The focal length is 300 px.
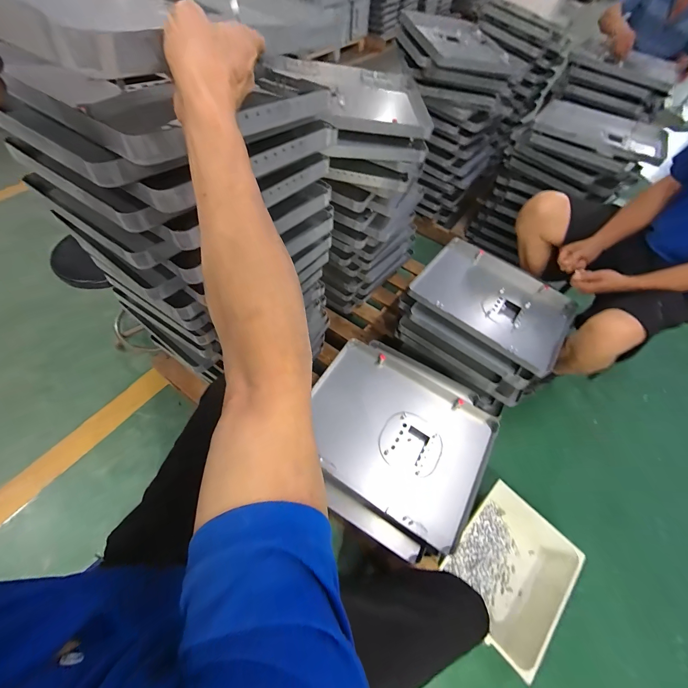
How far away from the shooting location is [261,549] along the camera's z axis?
0.155m

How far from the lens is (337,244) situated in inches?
39.86

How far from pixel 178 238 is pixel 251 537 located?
1.329ft

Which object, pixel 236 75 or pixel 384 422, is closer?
pixel 236 75

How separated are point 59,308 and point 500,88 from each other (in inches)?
82.11

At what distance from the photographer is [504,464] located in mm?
1314

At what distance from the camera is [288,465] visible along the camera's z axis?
18.7 centimetres

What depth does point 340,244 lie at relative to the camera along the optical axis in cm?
101.0

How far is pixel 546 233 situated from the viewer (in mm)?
992

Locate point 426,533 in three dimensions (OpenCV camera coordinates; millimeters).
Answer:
(176, 405, 652)

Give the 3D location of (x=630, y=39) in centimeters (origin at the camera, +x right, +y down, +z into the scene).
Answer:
(134.3, -142.9, 142.9)

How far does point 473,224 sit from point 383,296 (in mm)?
680

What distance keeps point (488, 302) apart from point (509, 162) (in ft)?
2.651

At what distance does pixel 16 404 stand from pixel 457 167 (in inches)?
79.01

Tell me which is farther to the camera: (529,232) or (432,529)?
(529,232)

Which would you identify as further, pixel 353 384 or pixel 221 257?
pixel 353 384

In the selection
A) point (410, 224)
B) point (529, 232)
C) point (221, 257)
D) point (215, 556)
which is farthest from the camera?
point (410, 224)

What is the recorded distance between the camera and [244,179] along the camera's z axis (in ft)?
0.787

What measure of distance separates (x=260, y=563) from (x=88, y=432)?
4.026 feet

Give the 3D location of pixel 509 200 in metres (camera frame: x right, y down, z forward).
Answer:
(0.782, -0.676, 1.437)

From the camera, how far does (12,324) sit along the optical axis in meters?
1.254

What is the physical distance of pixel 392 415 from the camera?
0.805 metres

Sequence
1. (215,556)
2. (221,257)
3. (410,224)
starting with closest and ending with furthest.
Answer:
(215,556), (221,257), (410,224)
